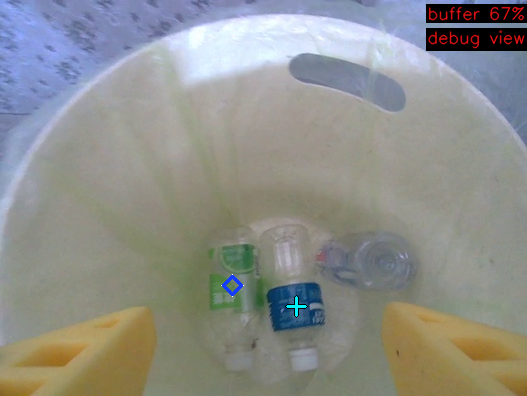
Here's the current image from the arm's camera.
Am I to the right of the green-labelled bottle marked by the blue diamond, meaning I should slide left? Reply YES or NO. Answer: YES.
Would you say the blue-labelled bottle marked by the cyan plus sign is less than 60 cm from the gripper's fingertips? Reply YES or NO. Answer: YES.
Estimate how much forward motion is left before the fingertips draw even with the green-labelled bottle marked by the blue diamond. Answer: Approximately 22.7 cm.
